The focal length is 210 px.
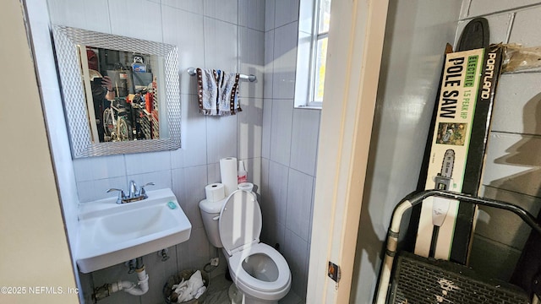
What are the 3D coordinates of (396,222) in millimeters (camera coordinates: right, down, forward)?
(384, 214, 651)

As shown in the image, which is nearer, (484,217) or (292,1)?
(484,217)

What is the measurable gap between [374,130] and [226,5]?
1.54 meters

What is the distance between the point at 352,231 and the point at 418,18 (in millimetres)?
636

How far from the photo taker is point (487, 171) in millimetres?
728

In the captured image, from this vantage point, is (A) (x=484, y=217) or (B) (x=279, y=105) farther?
(B) (x=279, y=105)

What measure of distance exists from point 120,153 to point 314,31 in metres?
1.57

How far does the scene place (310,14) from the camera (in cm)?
155

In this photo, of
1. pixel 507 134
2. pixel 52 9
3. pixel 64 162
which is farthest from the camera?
pixel 52 9

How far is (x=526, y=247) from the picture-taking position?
2.09 ft

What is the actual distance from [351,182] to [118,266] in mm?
1612

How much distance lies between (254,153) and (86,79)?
1.22m

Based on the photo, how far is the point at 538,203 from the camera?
2.12ft

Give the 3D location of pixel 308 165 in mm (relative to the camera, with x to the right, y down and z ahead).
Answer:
(276, 94, 1540)

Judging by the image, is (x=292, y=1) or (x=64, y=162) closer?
(x=64, y=162)

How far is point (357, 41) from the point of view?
486mm

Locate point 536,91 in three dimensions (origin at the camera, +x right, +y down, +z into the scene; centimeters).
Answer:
(79, -18, 64)

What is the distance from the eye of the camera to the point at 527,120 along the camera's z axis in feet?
2.14

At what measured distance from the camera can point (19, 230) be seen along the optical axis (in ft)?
1.52

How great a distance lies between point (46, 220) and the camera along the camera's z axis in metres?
0.49

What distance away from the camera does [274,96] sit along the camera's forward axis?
1762 mm

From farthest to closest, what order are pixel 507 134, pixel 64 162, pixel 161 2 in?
pixel 161 2 → pixel 64 162 → pixel 507 134

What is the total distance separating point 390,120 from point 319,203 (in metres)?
0.32
